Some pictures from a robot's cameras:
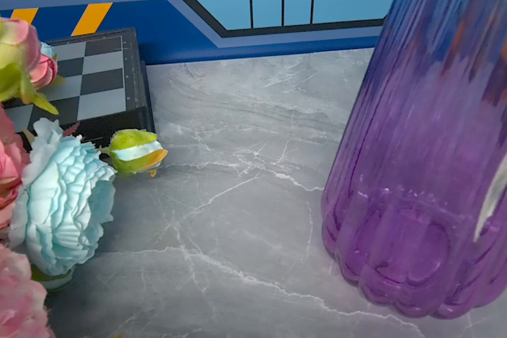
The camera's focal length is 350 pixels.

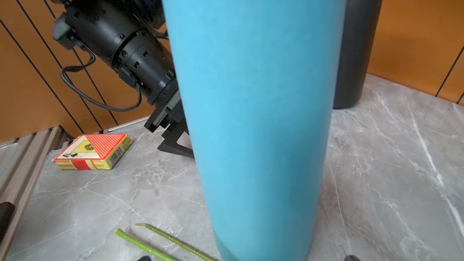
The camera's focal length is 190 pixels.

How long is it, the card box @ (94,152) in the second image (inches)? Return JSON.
{"value_in": 4.0}
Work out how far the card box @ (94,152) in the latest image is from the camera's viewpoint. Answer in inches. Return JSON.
{"value_in": 12.4}
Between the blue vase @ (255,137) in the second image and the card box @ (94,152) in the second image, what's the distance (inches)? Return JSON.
{"value_in": 13.5}
